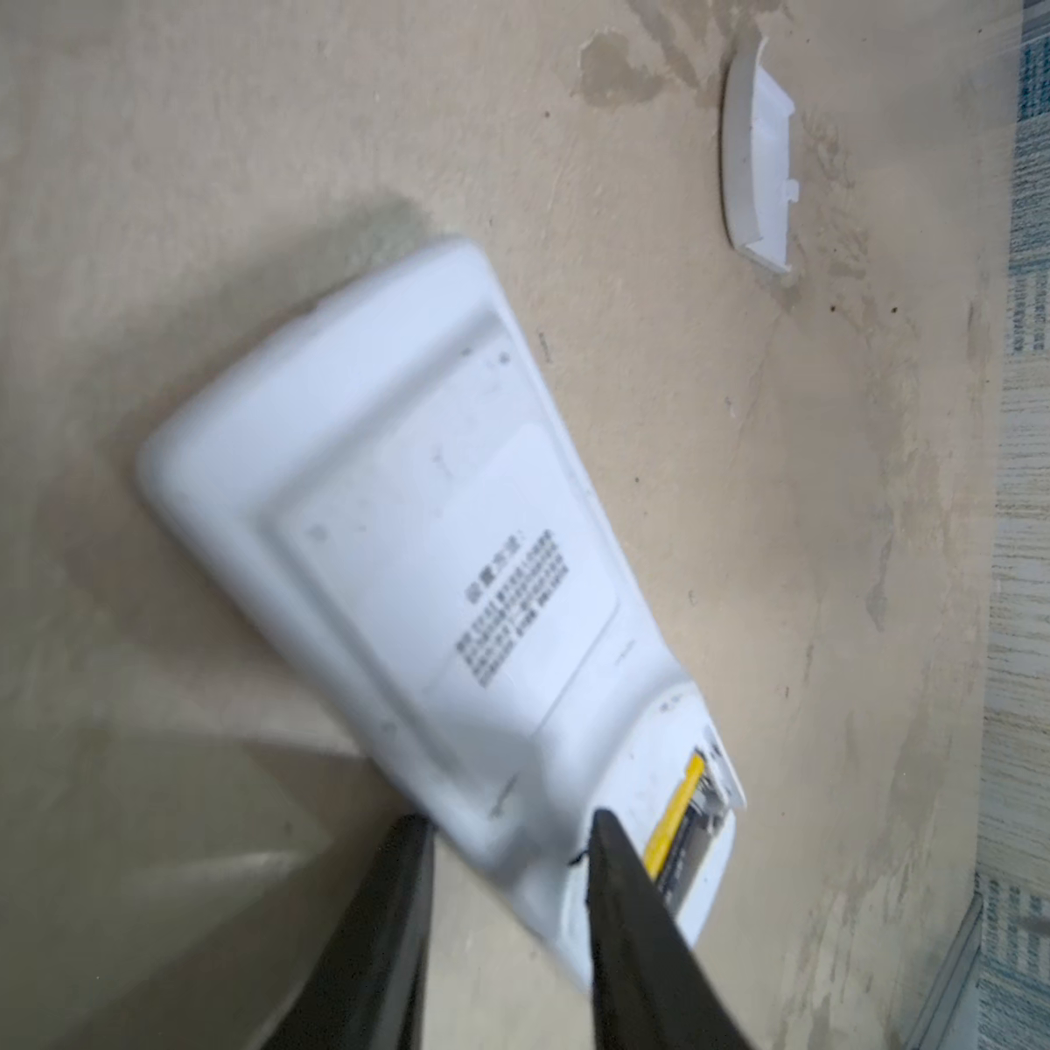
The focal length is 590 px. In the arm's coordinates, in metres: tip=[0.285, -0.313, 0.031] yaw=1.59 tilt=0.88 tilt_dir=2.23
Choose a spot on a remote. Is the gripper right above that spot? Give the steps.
Remote: at (429, 509)
Spot straight below the gripper: (502, 846)
Error right in the image ≈ -0.016 m
Error up in the image ≈ 0.050 m
Image right, in the arm's axes = (cos(yaw), sin(yaw)) = (cos(1.59), sin(1.59)) = (-0.019, 1.000)
Image up, in the arm's axes = (-sin(yaw), cos(yaw)) = (-1.000, -0.019)
Move = error right × image right + error up × image up = -0.016 × (-0.019, 1.000) + 0.050 × (-1.000, -0.019) = (-0.050, -0.017) m
New position = tip + move = (0.285, -0.313) + (-0.050, -0.017) = (0.235, -0.330) m
Length of the move = √((-0.050)² + (-0.017)²) = 0.053 m
Lined up (within 0.02 m)? 0.053 ≥ 0.02, so no
